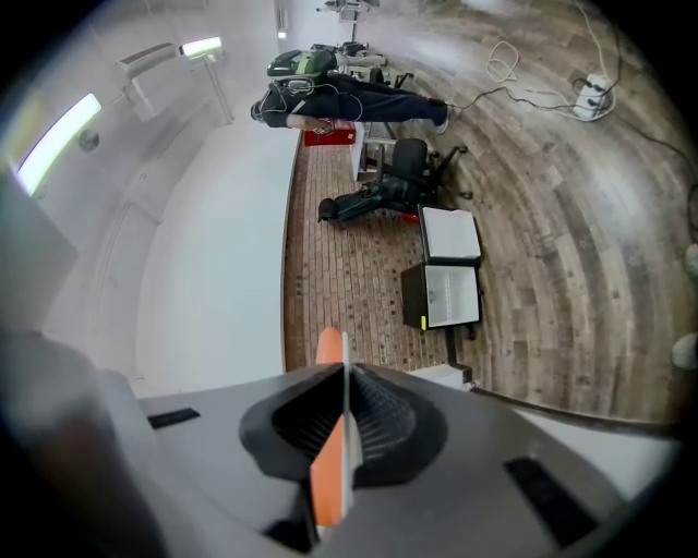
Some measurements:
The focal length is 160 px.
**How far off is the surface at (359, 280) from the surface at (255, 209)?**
approximately 113 cm

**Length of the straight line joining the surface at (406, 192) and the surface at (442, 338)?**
approximately 123 cm

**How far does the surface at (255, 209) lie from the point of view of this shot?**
approximately 130 cm

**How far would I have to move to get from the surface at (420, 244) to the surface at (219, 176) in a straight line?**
approximately 234 cm

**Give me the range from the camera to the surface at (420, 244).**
approximately 151 cm

